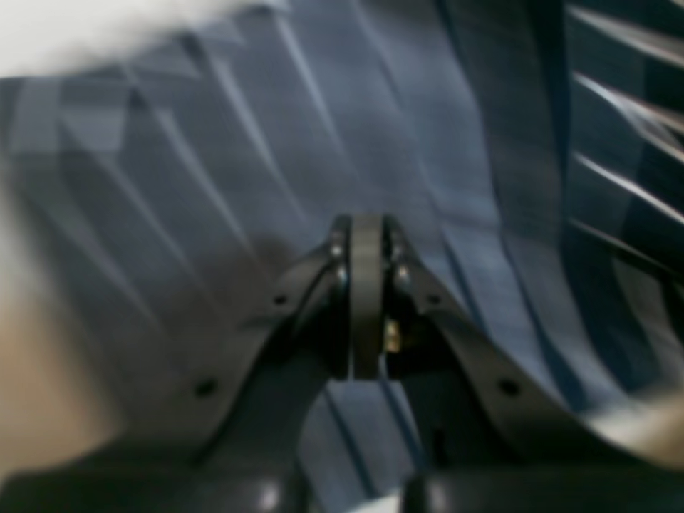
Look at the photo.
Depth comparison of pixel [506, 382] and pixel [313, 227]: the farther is pixel [313, 227].
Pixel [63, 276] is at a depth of 175 millimetres.
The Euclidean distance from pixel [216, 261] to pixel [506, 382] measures 138 millimetres.
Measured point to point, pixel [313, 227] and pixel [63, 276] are 111 millimetres apart.
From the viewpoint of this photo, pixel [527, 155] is 167 millimetres away.
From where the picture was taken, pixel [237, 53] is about 164 millimetres away.
